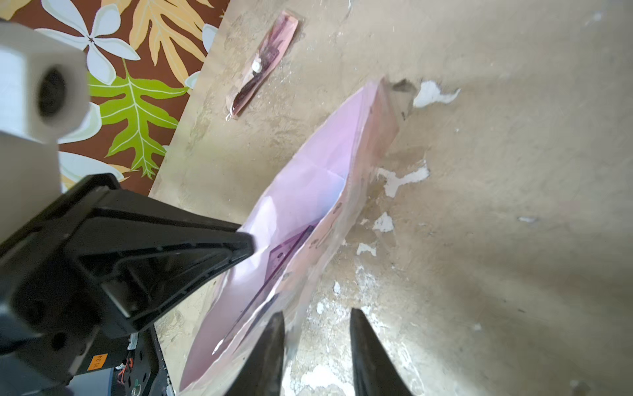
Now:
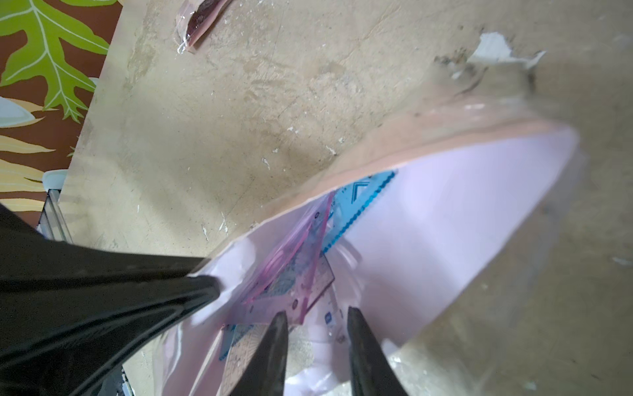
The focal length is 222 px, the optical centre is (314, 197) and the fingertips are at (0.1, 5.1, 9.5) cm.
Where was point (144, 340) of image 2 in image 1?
[205, 278]
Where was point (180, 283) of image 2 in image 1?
[232, 234]
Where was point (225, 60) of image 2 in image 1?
[257, 121]
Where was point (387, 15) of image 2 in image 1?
[362, 79]
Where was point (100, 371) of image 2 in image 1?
[177, 294]
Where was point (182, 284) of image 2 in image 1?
[233, 234]
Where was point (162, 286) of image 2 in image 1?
[223, 233]
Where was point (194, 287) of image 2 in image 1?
[240, 238]
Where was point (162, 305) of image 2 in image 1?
[221, 246]
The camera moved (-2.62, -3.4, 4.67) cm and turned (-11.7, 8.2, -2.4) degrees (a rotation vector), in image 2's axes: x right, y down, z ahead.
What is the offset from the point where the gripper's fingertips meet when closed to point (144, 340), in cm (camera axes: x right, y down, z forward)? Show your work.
Same point in image 1: (205, 278)
Lens distortion: small
Corrected for the turn = (205, 278) rotated by (11.7, -8.2, 2.4) degrees = (167, 229)
Disparity in y = 229 - 340 = -111 px
Pixels from centre = 229 - 197 = 32 px
Depth = (focal length × move down - pixels from centre × move ahead) / disparity = (222 × (-3.4) - 32 × 4.67) / (-111) = (-754.8 - 149.44) / (-111) = -904.24 / (-111) = 8.1 cm
Right of the camera ≈ -6.2 cm
Down from the camera ≈ 4.9 cm
Offset = (right, down, depth) - fingertips = (-6.2, 4.9, 8.1) - (0.1, 5.1, 9.5) = (-6.3, -0.2, -1.4) cm
Between the fingers? no
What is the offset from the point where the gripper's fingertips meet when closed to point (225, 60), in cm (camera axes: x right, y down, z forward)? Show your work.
Same point in image 1: (257, 121)
Lens distortion: small
Corrected for the turn = (257, 121) rotated by (11.7, -8.2, 2.4) degrees = (218, 56)
Disparity in x = 218 - 225 = -7 px, too small to triangulate
Depth by eye ≈ 22.7 cm
Right of the camera ≈ -9.2 cm
Down from the camera ≈ -13.0 cm
Offset = (right, down, depth) - fingertips = (-9.2, -13.0, 22.7) - (0.1, 5.1, 9.5) = (-9.3, -18.1, 13.2) cm
Between the fingers? no
